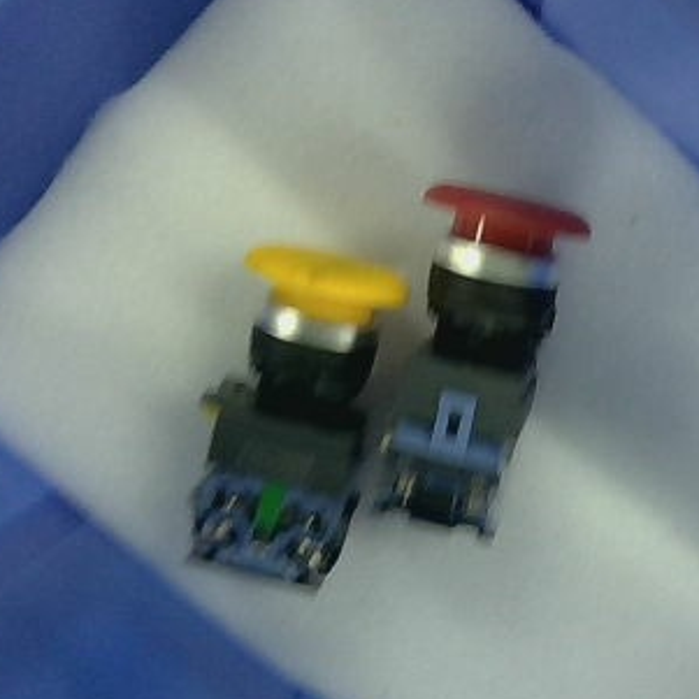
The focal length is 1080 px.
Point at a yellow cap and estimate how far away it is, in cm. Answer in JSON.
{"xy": [333, 289], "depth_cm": 23.6}
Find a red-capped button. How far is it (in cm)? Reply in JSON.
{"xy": [509, 221], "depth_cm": 24.0}
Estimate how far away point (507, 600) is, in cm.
28.4
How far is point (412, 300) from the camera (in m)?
0.273
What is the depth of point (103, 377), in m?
0.277
